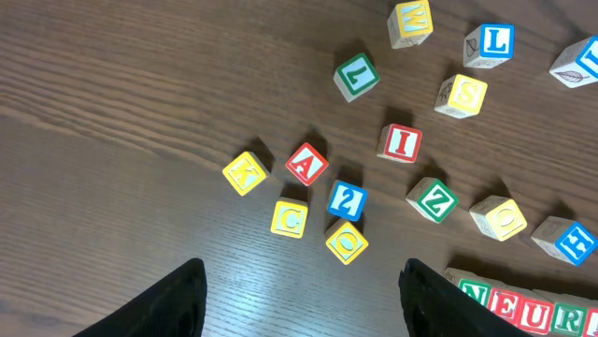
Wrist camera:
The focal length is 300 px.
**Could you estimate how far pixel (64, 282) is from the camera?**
~31.1 cm.

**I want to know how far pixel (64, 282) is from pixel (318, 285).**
~26.2 cm.

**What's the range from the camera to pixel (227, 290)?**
~31.0 cm.

